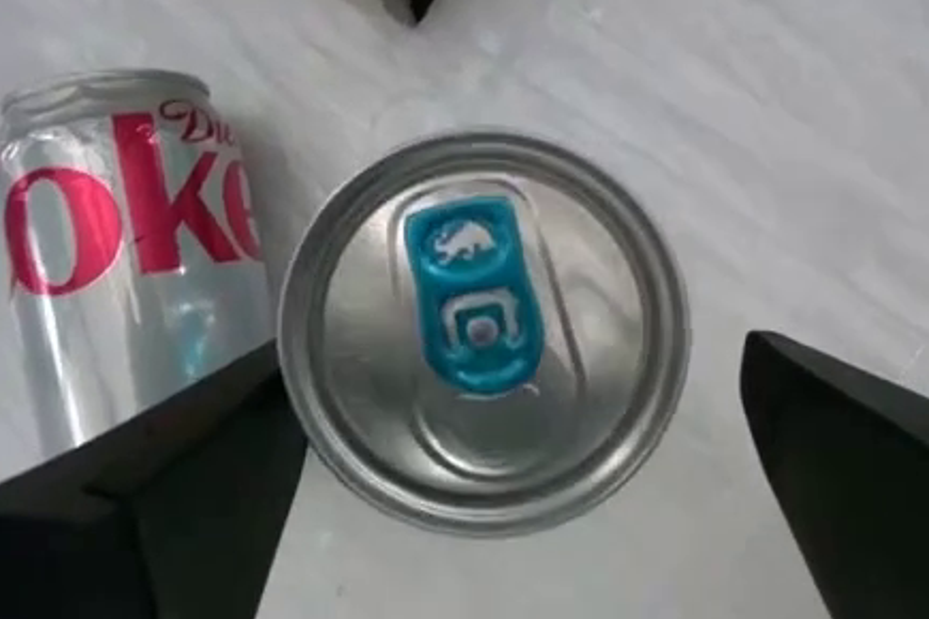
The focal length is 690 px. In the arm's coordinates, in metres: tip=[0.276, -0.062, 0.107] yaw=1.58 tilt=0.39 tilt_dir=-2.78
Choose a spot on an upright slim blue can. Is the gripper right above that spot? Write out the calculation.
Upright slim blue can: at (483, 329)
Where the gripper would land: (537, 369)
Gap right in the picture ≈ -0.005 m
Gap up in the picture ≈ 0.009 m
Picture right, in the arm's axes = (cos(yaw), sin(yaw)) = (cos(1.58), sin(1.58)) = (-0.009, 1.000)
Picture up, in the arm's axes = (-sin(yaw), cos(yaw)) = (-1.000, -0.009)
Move = gap right × picture right + gap up × picture up = -0.005 × (-0.009, 1.000) + 0.009 × (-1.000, -0.009) = (-0.009, -0.005) m
Goal = tip + move = (0.276, -0.062) + (-0.009, -0.005) = (0.267, -0.067) m
Distance to move = √((-0.009)² + (-0.005)²) = 0.010 m
Lined up (within 0.02 m)? 0.010 < 0.02, so yes
